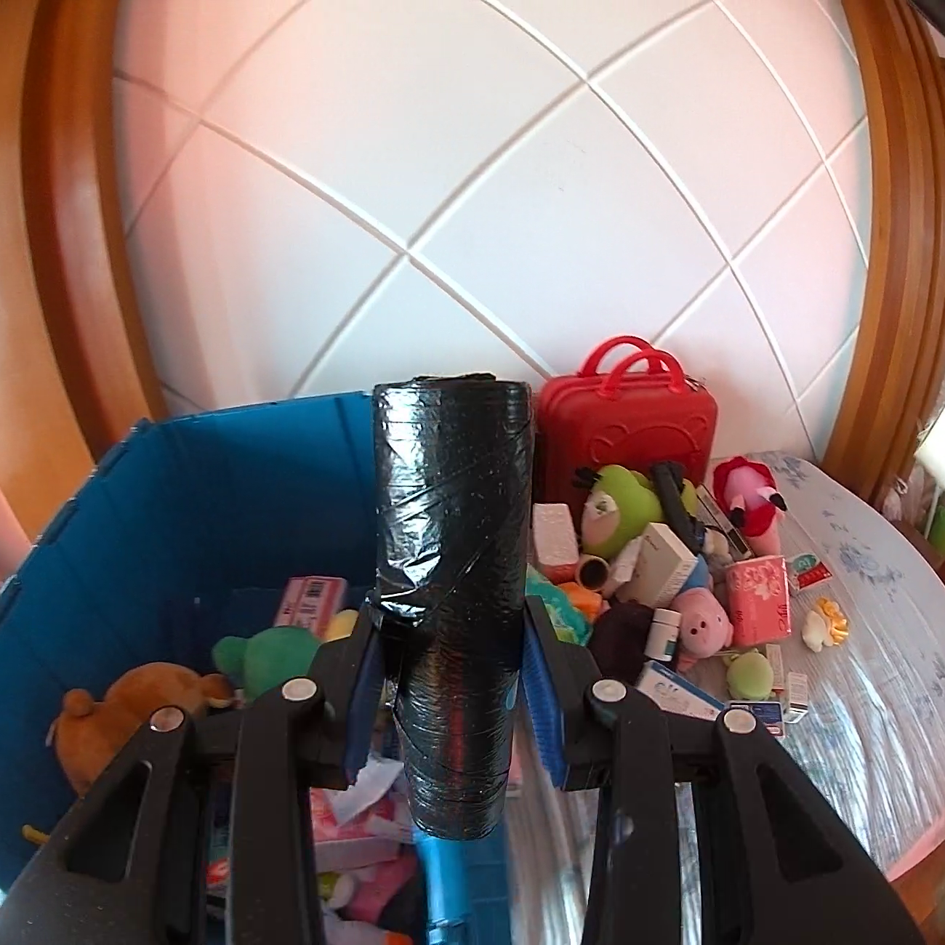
Q: How wide is the black roll at (454, 582), for grasping purposes?
1: 2.1 inches
2: 1.4 inches
A: 2
Q: Given the green plush at (265, 655) and the blue crate at (159, 502), return the one farther from the camera.
1: the green plush
2: the blue crate
A: 2
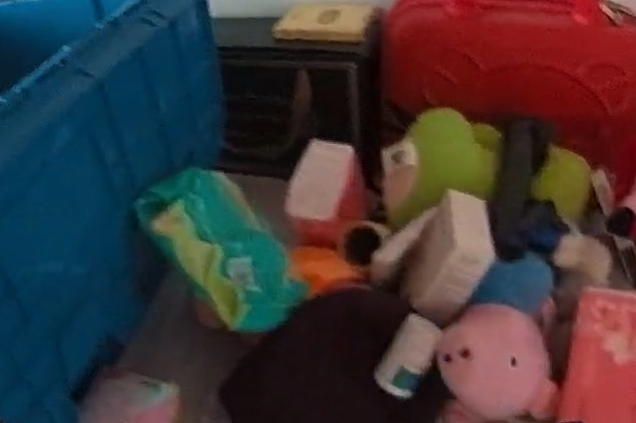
Q: Given the red case at (518, 54) and the pink tissue pack at (623, 364), return the one farther from the camera.
1: the pink tissue pack
2: the red case
A: 2
